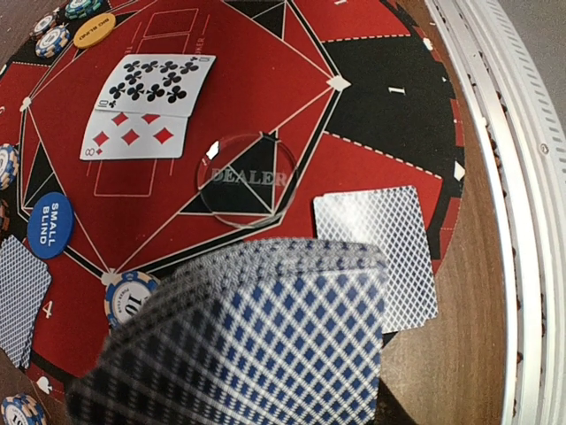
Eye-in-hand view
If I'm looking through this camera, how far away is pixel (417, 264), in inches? 6.6
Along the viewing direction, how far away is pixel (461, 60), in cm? 21.8
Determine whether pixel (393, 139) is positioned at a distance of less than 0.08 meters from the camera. no
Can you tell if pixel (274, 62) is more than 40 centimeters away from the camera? no
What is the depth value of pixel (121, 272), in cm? 16.4
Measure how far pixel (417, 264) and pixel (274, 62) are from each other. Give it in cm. 17.3
